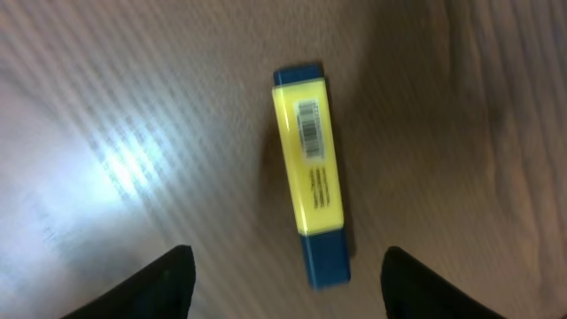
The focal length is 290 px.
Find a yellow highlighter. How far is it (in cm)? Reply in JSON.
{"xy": [299, 89], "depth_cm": 13.2}
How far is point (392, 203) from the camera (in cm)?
16.7
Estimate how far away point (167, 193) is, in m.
0.150
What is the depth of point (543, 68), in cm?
16.0
